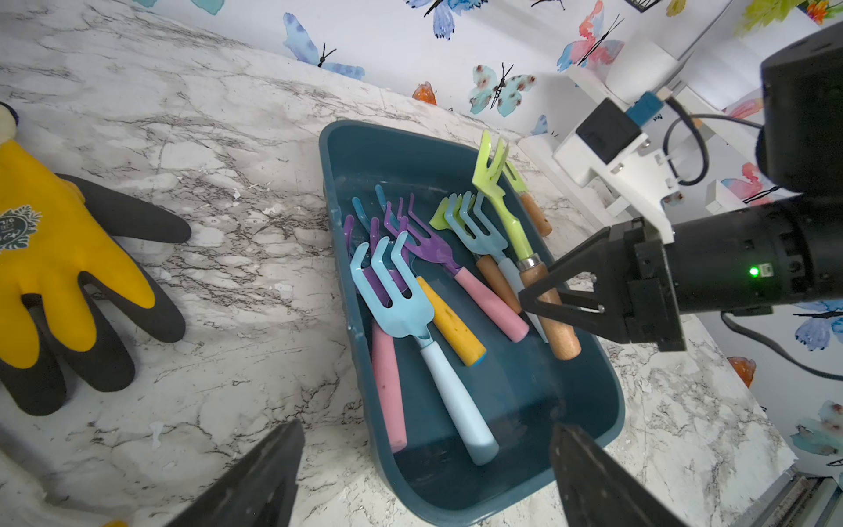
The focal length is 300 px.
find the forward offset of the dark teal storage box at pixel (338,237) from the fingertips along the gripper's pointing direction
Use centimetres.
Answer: 15.7 centimetres.
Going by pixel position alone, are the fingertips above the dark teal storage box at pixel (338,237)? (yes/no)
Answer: No.
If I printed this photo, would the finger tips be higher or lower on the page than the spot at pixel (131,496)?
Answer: Higher.
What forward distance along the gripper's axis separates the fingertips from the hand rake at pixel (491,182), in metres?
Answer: 0.185 metres.
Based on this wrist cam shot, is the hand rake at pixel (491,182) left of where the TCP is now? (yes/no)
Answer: No.
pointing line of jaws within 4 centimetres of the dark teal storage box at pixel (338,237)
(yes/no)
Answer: No.
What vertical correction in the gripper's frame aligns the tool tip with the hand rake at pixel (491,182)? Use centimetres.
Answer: 3.7 centimetres up.
